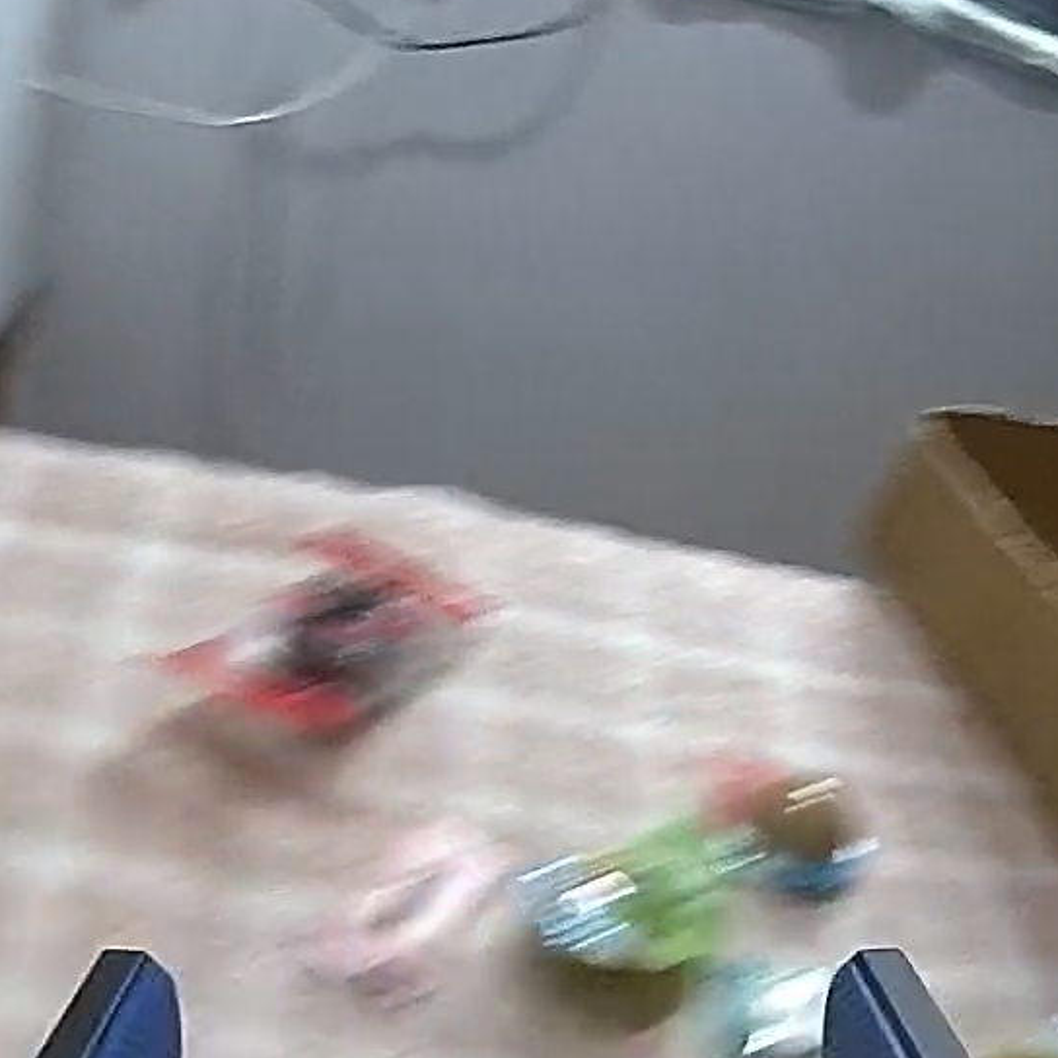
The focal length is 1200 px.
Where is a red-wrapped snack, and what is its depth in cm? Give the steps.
Pixel: (380, 623)
Edges: (288, 588), (388, 709)
Size in the image = √((388 - 288)² + (709 - 588)²) = 157 px
Physical size ≈ 3.9 cm
Depth = focal length × physical size / size in the image = 1200 × 3.9 / 157 = 29.8 cm
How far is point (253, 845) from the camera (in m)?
0.262
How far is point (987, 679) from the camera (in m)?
0.364
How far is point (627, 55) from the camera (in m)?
0.642
